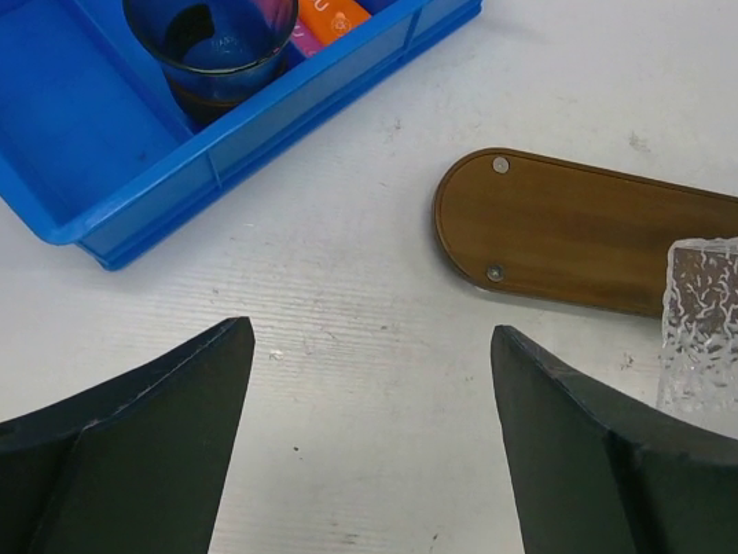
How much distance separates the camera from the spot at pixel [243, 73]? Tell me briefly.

The z-distance from the camera to the spot at pixel [243, 73] is 26.1 cm.

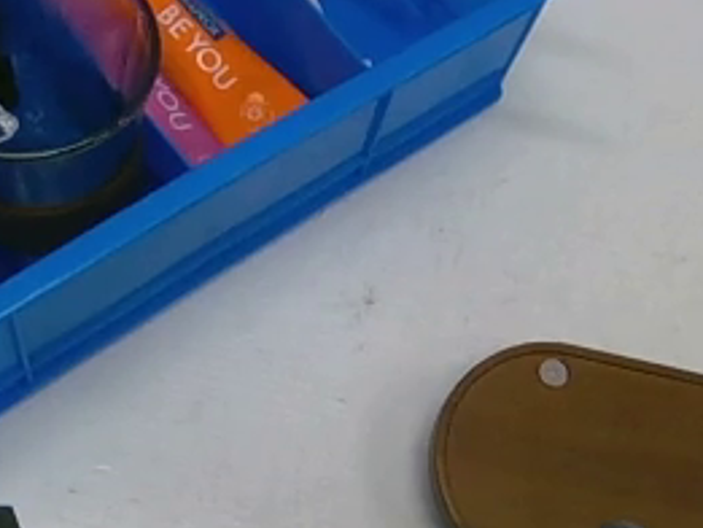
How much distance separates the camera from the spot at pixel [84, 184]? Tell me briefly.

The z-distance from the camera to the spot at pixel [84, 184] is 34.3 cm.

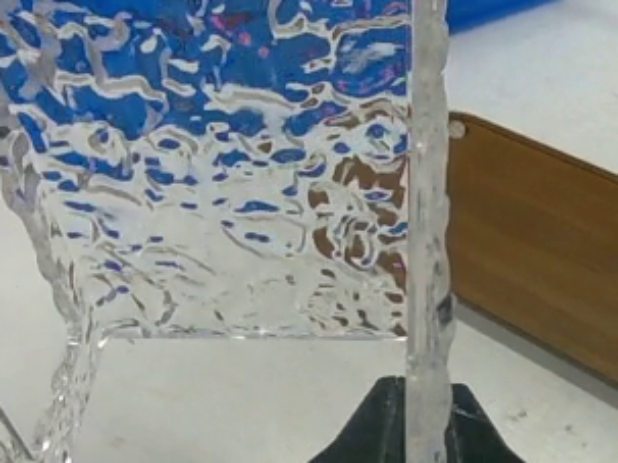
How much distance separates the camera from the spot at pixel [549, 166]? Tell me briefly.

The z-distance from the camera to the spot at pixel [549, 166] is 42.2 cm.

